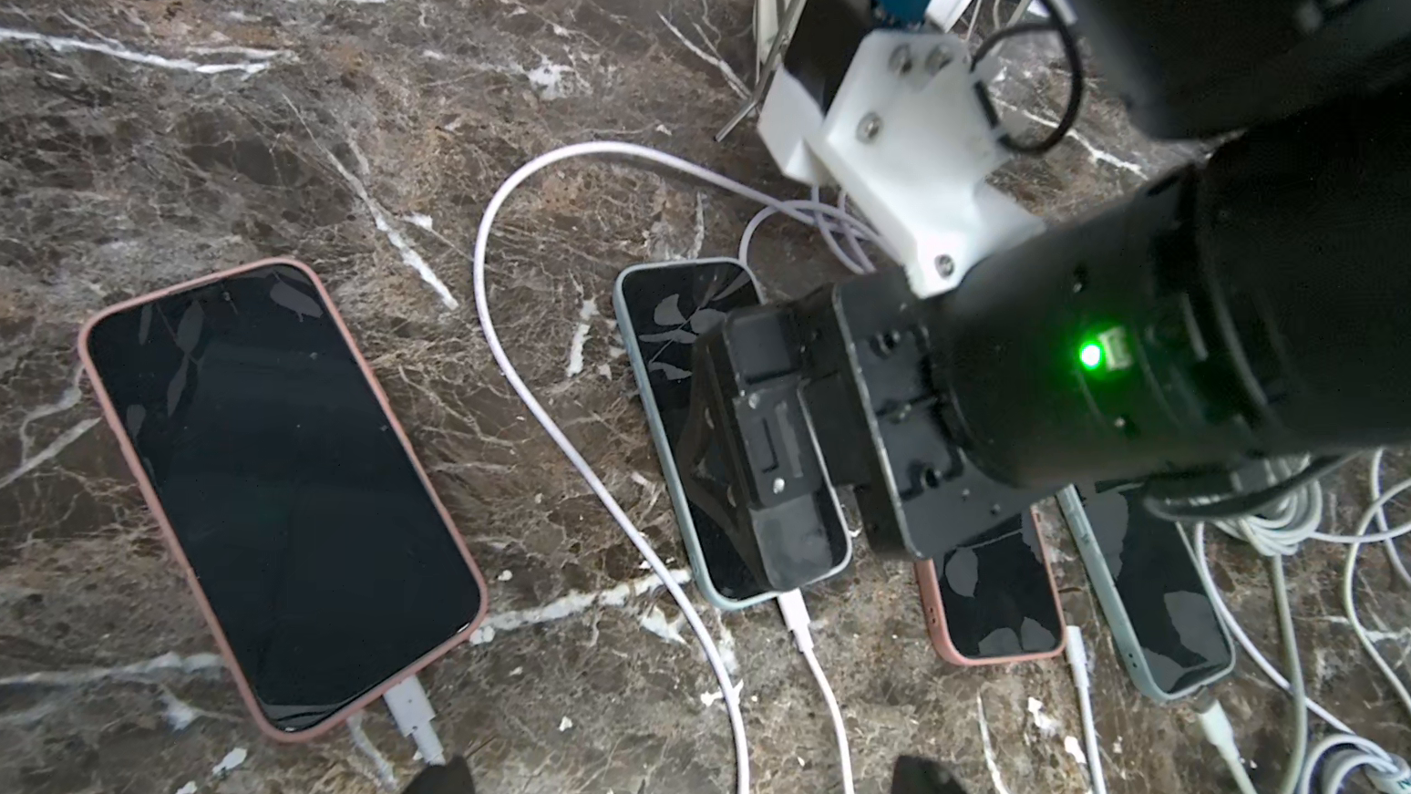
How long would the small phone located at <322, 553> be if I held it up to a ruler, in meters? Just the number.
0.150
